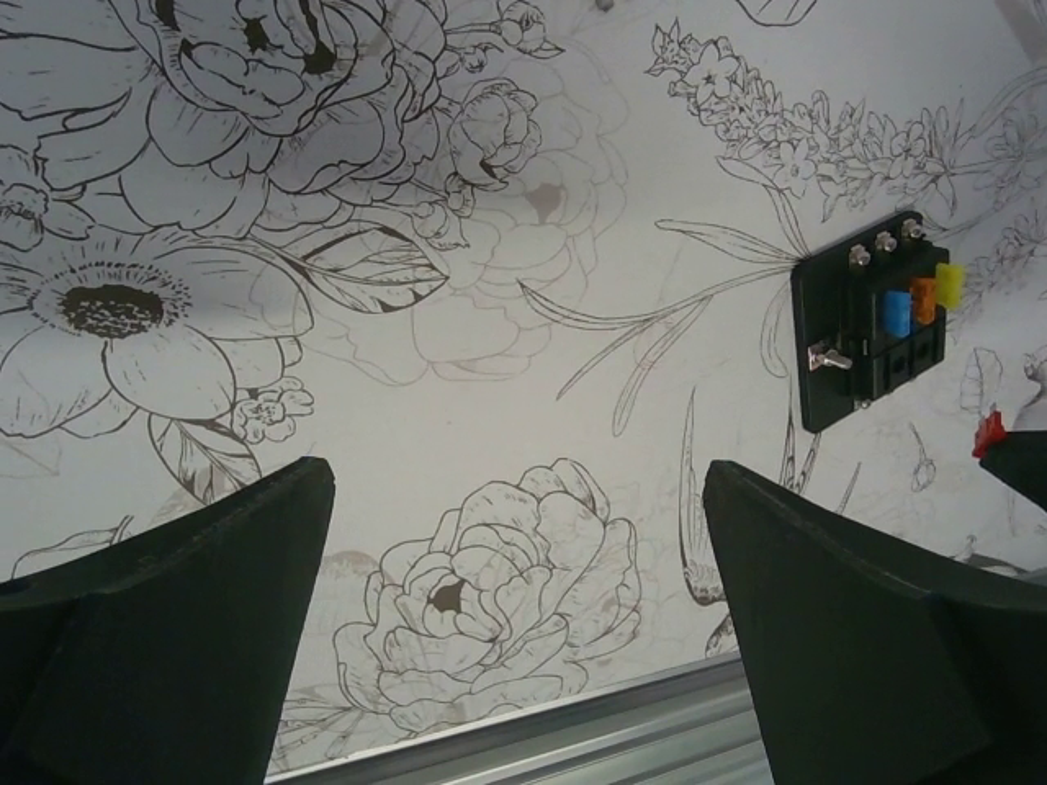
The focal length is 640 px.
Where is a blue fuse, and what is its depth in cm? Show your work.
Location: (895, 301)
Edges: (897, 291), (897, 337)
Apparent size = 337 - 291 = 46 px
Real size ≈ 1.9 cm
Distance from the camera = focal length × real size / apparent size = 640 × 1.9 / 46 = 26.4 cm
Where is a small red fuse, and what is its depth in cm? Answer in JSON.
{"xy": [990, 434], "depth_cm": 26.0}
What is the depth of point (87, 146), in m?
0.156
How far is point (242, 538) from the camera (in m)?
0.106
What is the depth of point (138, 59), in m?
0.154
